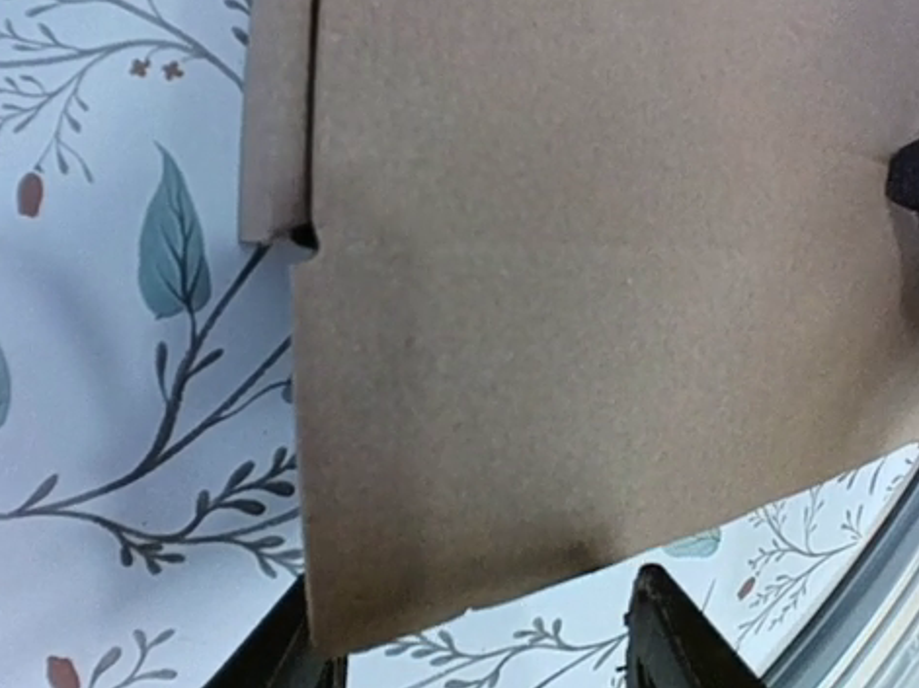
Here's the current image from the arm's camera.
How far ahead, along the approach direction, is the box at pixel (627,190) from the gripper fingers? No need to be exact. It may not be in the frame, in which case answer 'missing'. 3 centimeters
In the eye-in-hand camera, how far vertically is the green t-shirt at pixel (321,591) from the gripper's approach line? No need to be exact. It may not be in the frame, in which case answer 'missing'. missing
